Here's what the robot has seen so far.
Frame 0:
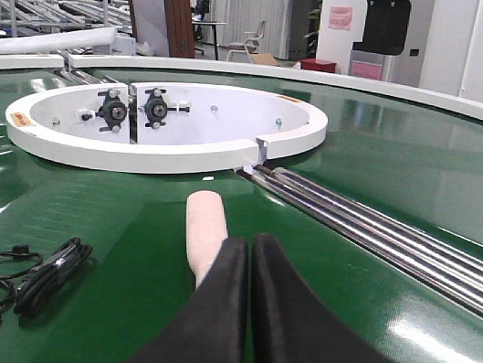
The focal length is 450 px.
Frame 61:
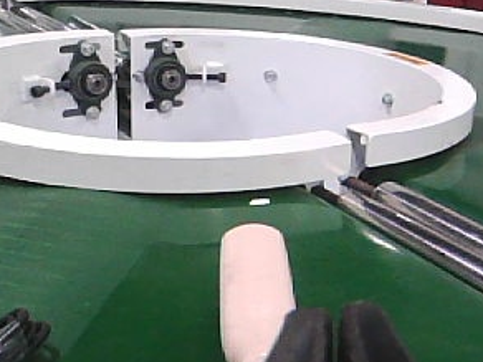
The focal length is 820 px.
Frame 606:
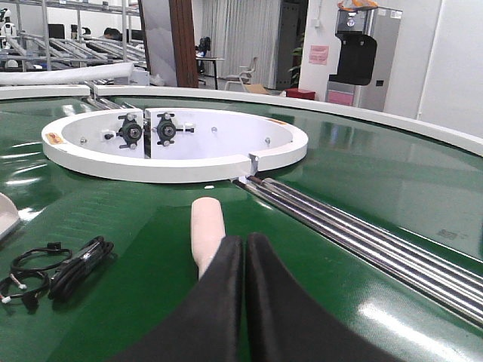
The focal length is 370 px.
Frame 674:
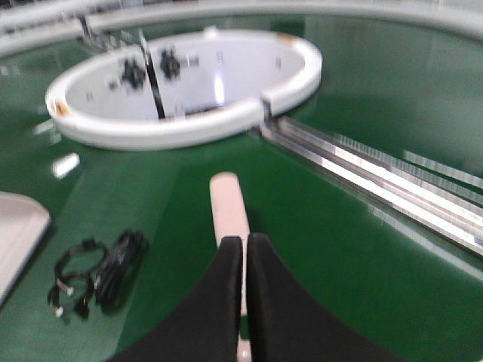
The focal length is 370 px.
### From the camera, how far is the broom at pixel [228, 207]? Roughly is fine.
43 cm

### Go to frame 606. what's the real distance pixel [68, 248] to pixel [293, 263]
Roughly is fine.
28 cm

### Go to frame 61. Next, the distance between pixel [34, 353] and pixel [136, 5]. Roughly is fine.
131 cm

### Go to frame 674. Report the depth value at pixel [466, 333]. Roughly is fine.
35 cm

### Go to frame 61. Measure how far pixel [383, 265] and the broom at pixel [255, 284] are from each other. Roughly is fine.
18 cm

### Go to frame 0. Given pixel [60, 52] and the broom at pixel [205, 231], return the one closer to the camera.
the broom at pixel [205, 231]

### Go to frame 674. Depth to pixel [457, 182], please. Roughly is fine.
53 cm

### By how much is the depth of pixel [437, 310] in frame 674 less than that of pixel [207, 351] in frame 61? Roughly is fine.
10 cm

